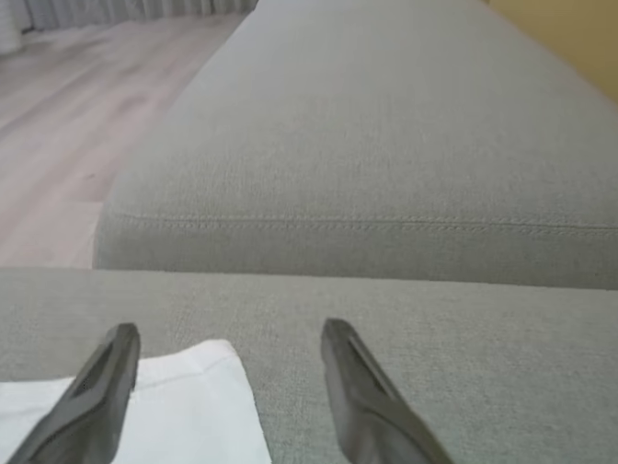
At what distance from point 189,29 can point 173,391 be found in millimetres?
3007

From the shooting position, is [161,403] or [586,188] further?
[586,188]

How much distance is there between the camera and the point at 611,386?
0.196 m

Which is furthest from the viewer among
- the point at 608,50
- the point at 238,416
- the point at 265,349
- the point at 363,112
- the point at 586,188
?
the point at 608,50

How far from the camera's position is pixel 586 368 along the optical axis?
0.204 metres

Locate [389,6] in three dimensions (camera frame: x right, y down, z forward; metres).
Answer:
(0.144, -0.419, 0.964)

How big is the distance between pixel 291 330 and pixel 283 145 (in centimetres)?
27.6

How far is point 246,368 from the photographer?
0.631 feet

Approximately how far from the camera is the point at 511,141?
0.452 metres

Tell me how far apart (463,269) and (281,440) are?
0.918ft

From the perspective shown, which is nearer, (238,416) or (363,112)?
(238,416)

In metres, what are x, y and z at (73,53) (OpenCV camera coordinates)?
(-1.319, -1.008, 2.515)

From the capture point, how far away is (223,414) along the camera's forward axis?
170mm

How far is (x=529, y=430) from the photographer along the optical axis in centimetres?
17.4

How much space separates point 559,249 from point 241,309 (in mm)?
285

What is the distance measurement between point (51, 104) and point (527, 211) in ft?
6.302

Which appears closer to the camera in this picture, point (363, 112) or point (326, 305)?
point (326, 305)

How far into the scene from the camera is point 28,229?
99.7 centimetres

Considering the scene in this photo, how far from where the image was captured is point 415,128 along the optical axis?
0.470 metres

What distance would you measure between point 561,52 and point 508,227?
0.526 metres

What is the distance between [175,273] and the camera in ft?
0.854

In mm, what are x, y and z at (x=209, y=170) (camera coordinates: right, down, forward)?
(-95, -59, 438)

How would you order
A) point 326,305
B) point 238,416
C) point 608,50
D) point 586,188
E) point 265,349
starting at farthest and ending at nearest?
point 608,50 > point 586,188 > point 326,305 > point 265,349 > point 238,416
